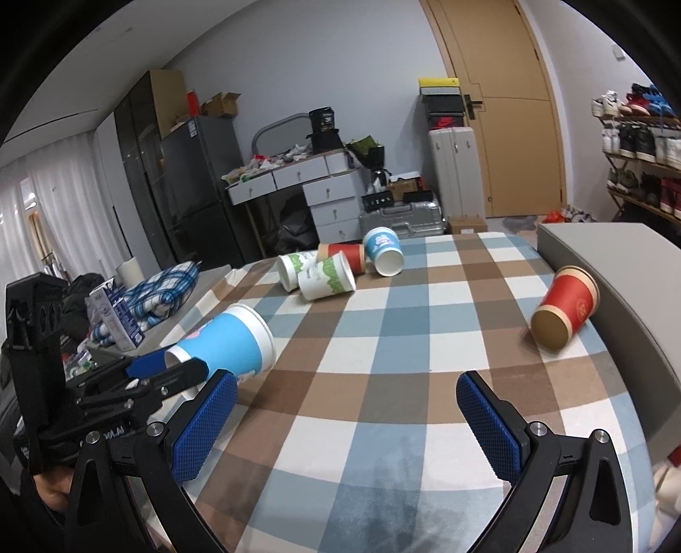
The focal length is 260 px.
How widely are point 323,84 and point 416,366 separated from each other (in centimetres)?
218.4

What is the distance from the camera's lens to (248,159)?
6.641ft

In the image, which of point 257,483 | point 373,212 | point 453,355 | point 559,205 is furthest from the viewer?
point 559,205

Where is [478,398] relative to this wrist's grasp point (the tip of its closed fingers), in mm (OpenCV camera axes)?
(48, 2, -44)

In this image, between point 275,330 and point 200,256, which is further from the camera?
point 200,256

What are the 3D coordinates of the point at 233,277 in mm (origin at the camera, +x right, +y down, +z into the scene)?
(-288, -47, 614)

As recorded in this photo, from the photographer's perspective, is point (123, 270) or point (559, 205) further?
point (559, 205)

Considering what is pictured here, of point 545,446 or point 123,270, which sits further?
point 123,270

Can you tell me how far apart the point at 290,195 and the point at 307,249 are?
0.550 meters

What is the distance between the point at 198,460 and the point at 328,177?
1730 millimetres

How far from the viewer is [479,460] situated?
0.512 feet

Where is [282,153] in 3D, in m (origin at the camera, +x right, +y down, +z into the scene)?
(-0.501, -1.097, 1.768)

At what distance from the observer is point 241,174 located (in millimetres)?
1696

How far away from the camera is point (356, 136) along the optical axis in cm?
177.3

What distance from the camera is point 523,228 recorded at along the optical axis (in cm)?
155.8

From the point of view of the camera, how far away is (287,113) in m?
1.748

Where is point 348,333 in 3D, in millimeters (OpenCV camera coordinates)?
(1, 50, 344)

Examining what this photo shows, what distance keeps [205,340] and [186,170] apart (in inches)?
86.01

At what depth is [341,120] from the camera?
171.5 centimetres

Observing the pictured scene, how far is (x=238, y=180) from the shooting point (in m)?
1.730

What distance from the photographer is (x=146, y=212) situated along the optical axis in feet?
6.704

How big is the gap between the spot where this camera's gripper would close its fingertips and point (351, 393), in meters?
0.140

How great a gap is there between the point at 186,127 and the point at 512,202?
2675mm

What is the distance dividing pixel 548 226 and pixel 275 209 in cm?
218.0

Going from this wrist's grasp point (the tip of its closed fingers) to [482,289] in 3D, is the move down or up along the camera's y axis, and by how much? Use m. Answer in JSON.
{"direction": "up", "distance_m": 0.047}

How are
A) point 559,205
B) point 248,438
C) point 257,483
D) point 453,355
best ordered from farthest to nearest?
point 559,205
point 453,355
point 248,438
point 257,483

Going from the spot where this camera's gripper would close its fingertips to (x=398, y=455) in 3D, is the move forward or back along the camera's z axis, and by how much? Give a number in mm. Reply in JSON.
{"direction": "forward", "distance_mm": 53}
